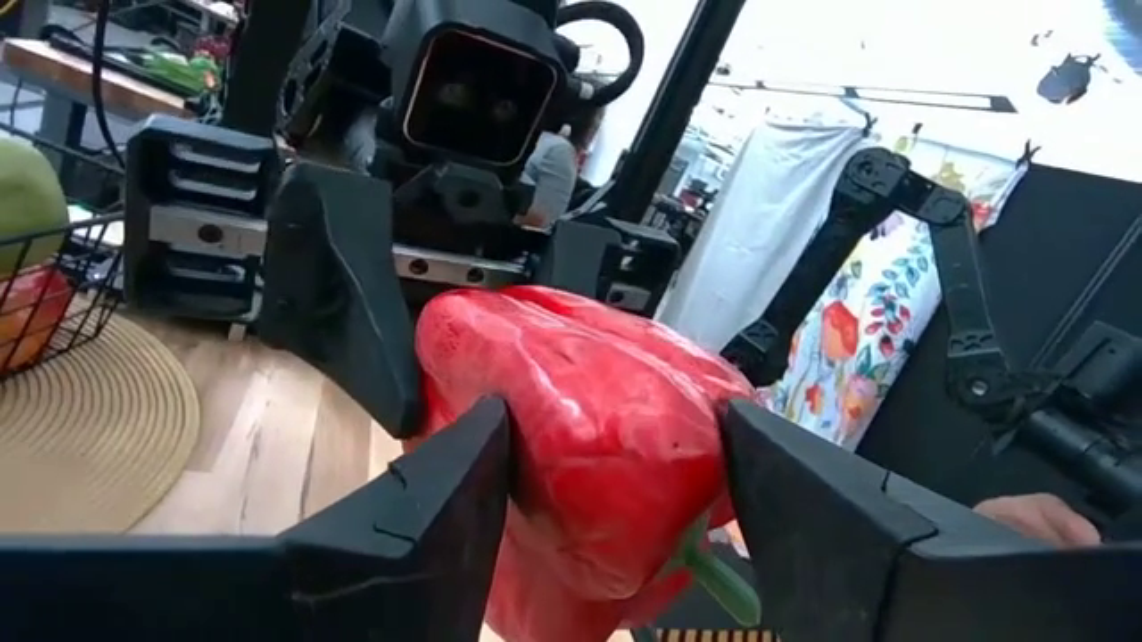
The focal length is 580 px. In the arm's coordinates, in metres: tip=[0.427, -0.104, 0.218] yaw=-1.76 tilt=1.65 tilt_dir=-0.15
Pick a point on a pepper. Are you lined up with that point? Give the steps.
Pepper: pixel (589, 428)
Going straight down, the gripper lands at: (628, 426)
Offset right in the image ≈ -0.010 m
Offset up in the image ≈ -0.014 m
Image right, in the arm's axes = (cos(yaw), sin(yaw)) = (cos(-1.76), sin(-1.76)) = (-0.188, -0.982)
Image up, in the arm's axes = (-sin(yaw), cos(yaw)) = (0.982, -0.188)
Move = offset right * image right + offset up * image up = -0.010 * (-0.188, -0.982) + (-0.014) * (0.982, -0.188) = (-0.012, 0.012) m
New position = tip + move = (0.427, -0.104) + (-0.012, 0.012) = (0.415, -0.092) m
Distance to move = sqrt((-0.012)^2 + 0.012^2) = 0.017 m
Lined up (within 0.02 m)? 0.017 < 0.02, so yes
